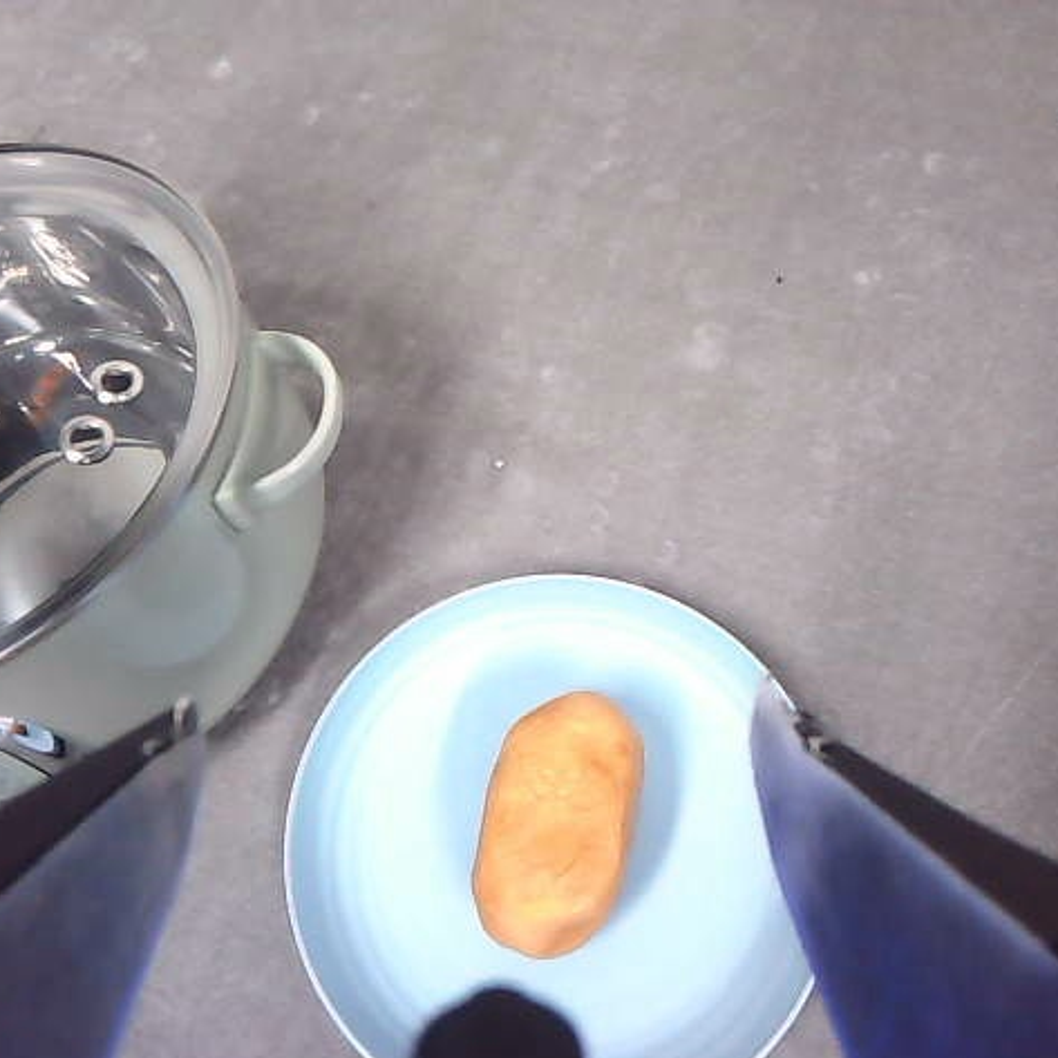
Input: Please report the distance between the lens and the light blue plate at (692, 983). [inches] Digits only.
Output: 14.0
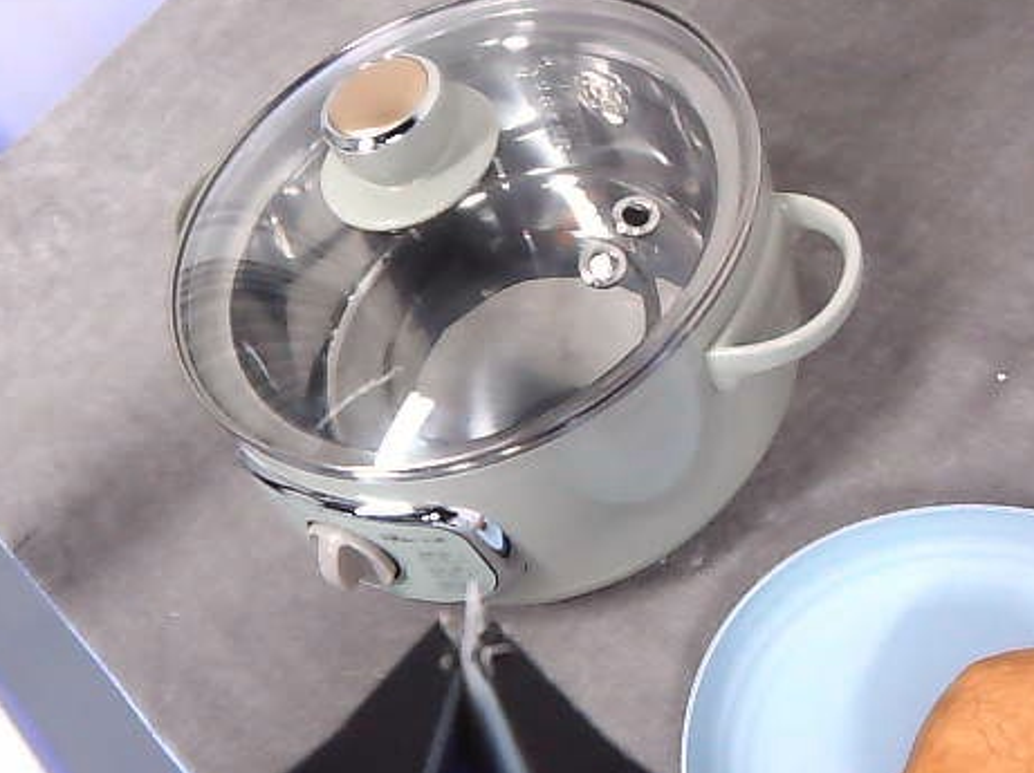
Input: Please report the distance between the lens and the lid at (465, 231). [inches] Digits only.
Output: 19.3
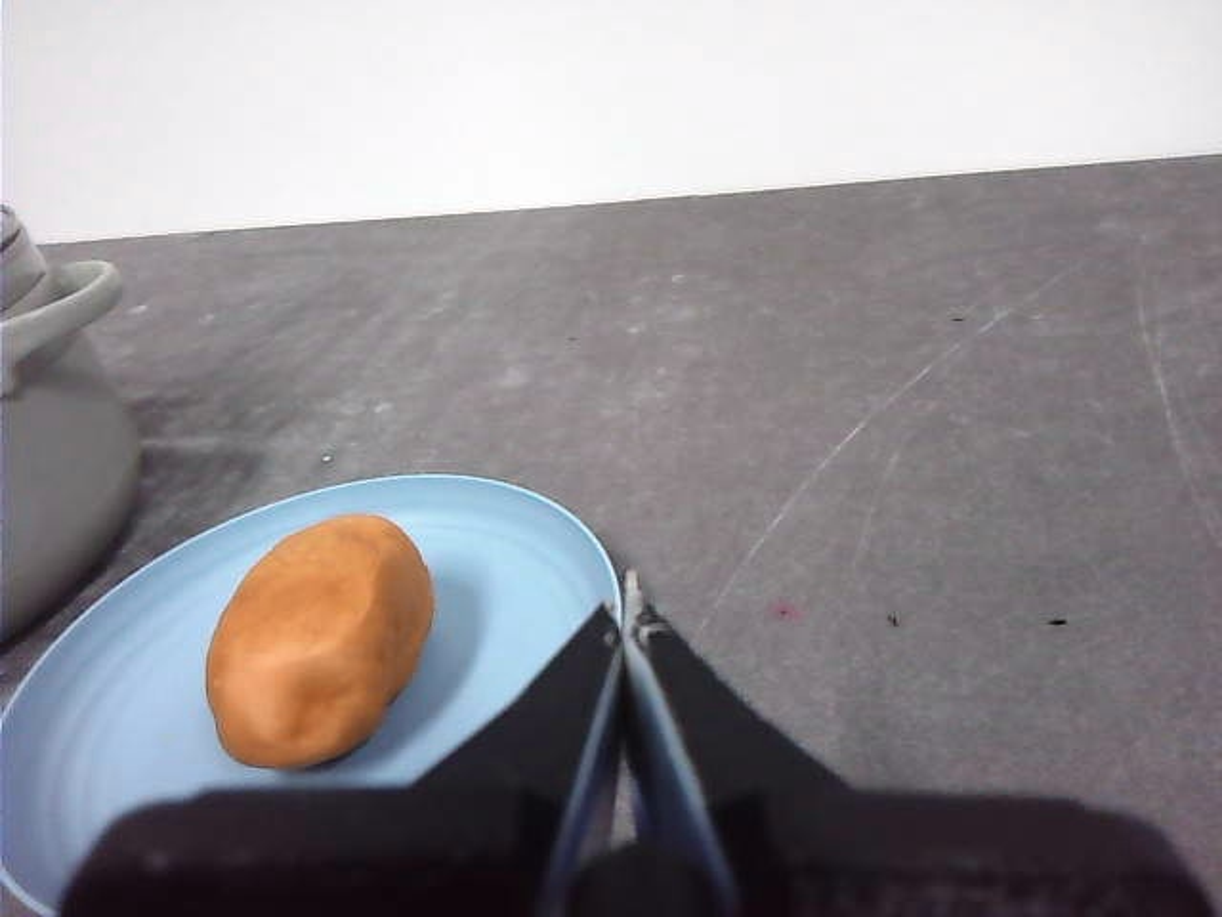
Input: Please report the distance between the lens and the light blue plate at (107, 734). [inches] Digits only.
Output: 11.3
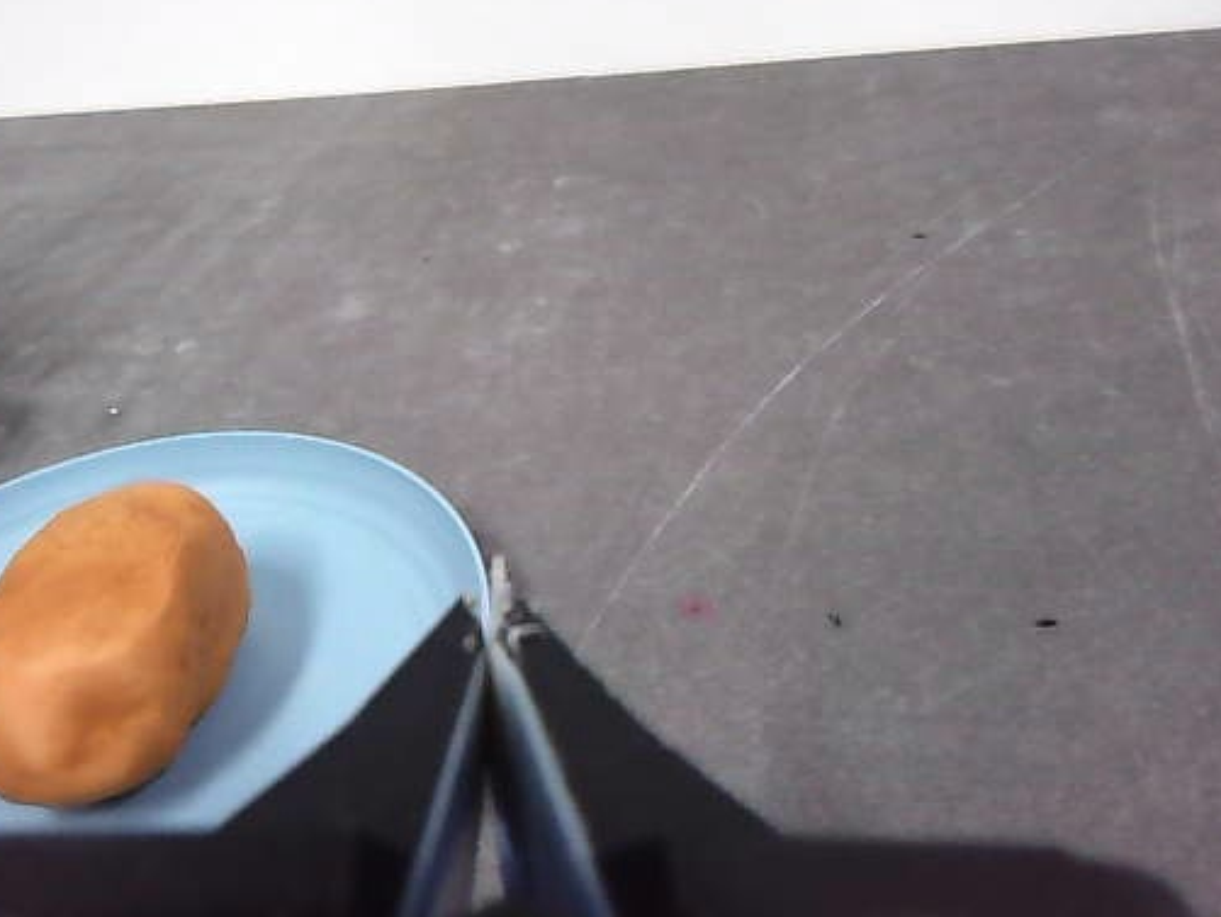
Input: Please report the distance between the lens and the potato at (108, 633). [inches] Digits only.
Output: 9.6
